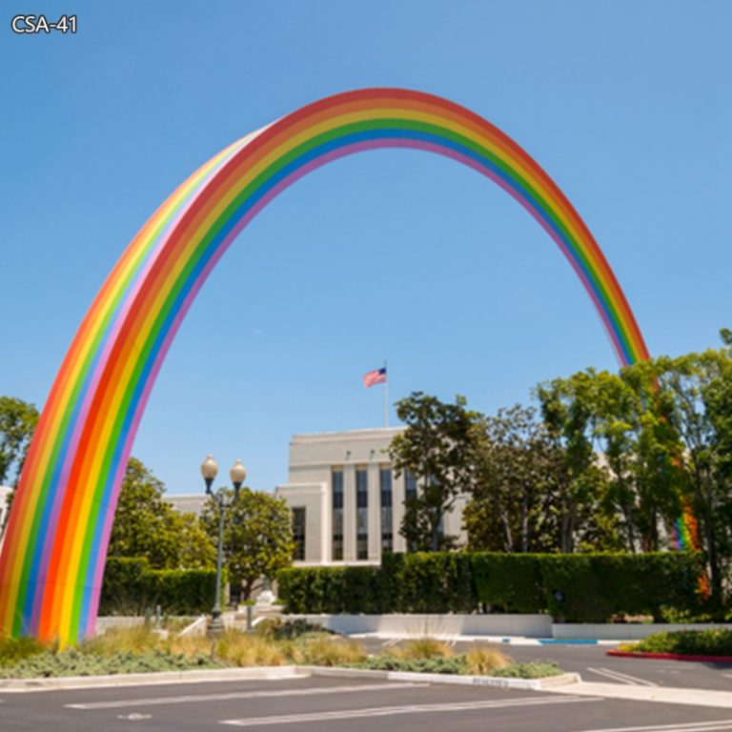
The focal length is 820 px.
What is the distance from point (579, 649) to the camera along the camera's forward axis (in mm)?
26750

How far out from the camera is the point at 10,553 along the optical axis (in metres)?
16.5

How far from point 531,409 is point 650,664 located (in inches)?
807

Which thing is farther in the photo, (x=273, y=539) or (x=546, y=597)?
(x=273, y=539)

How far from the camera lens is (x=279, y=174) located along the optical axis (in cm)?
2369

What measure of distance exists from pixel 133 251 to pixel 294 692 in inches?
452

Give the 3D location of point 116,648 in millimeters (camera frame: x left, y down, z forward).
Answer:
(4911, 5568, 16172)

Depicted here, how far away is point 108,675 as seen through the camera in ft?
46.0

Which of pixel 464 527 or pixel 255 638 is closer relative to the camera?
pixel 255 638

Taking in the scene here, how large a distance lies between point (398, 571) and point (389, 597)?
1215 mm

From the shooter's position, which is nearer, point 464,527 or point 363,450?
point 464,527

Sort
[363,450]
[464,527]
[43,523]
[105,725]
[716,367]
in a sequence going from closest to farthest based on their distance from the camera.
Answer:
[105,725] → [43,523] → [716,367] → [464,527] → [363,450]

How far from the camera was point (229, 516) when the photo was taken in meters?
53.9

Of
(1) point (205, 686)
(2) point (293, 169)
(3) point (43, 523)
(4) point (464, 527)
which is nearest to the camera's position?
(1) point (205, 686)

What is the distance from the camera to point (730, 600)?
31.9 m

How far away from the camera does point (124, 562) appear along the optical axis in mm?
38281

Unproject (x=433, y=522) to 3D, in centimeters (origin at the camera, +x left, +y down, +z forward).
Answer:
(-328, 766, 4012)

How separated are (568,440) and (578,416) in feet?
3.93

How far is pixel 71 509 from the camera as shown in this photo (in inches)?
671

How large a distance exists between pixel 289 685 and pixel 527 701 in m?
4.27

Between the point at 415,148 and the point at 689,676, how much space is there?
2039 cm

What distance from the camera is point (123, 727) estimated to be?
8953 mm

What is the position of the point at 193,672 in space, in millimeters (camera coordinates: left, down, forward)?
(3105, 5501, 14734)
